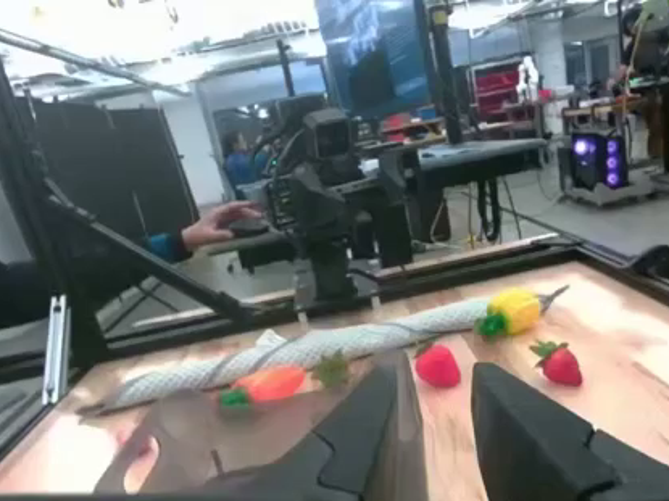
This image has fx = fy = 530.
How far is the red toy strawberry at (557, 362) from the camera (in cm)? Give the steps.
Real span ≈ 4.5 cm
Edge pixels: (544, 342), (572, 385)
Span in pixels = √((572 − 544)² + (385 − 342)²) = 51 px
Distance = focal length × real span / span in pixels = 530 × 4.5 / 51 = 46.8 cm
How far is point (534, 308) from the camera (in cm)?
57.3
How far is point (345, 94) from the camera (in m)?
1.33
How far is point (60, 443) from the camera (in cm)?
53.2
